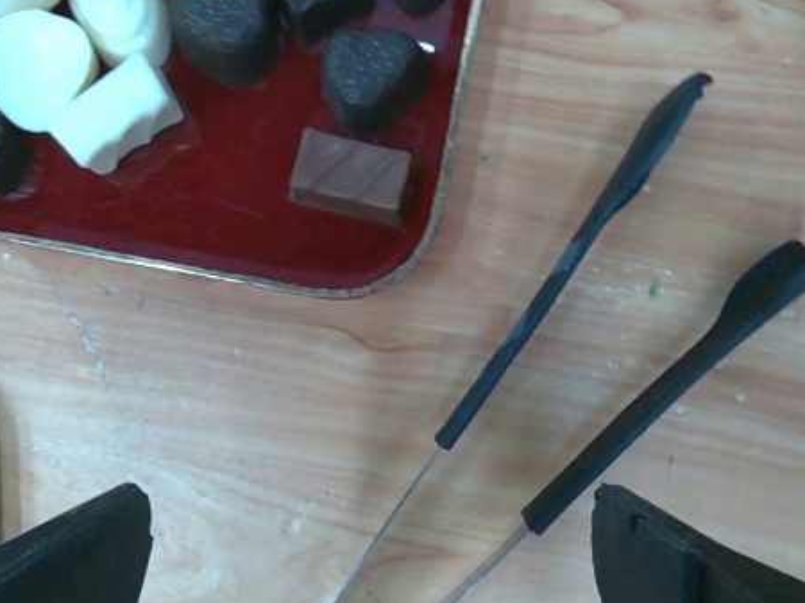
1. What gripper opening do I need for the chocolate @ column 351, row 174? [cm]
2.1 cm.
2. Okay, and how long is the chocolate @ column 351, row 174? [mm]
34 mm.
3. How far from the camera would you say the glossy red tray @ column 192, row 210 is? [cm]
24.2 cm.
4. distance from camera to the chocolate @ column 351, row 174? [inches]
8.8 in.
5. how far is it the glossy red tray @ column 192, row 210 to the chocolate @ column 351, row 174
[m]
0.054 m.
